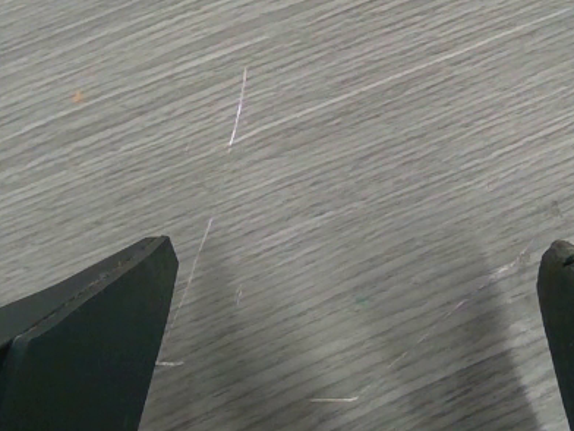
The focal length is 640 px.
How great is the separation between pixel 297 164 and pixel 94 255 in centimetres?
6.6

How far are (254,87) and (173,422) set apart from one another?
0.342 feet

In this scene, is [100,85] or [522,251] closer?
[522,251]

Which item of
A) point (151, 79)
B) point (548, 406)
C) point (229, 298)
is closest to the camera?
point (548, 406)

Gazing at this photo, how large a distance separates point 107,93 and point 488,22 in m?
0.130

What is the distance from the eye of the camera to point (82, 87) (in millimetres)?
217

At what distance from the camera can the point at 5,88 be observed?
8.67 inches

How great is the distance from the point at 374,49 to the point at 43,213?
0.383 ft

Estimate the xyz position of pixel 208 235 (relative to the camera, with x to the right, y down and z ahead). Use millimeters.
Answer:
(-23, 6, 194)

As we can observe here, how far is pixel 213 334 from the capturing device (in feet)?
0.605

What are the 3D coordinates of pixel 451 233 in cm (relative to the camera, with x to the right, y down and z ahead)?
(4.9, 0.5, 18.4)

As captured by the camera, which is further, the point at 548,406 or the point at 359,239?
the point at 359,239

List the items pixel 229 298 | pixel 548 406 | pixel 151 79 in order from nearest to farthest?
pixel 548 406
pixel 229 298
pixel 151 79

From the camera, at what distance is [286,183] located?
0.644 ft

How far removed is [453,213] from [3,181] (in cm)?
14.0

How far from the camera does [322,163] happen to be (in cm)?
19.7

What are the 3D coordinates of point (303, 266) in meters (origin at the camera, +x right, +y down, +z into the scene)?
(0.006, 0.015, 0.187)

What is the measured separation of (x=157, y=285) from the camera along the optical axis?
14.7 centimetres

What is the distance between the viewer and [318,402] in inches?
6.87

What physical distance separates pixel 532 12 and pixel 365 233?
0.098 m

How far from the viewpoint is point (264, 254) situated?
7.48 inches

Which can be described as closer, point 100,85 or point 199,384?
point 199,384

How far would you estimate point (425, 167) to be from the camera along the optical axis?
0.630ft
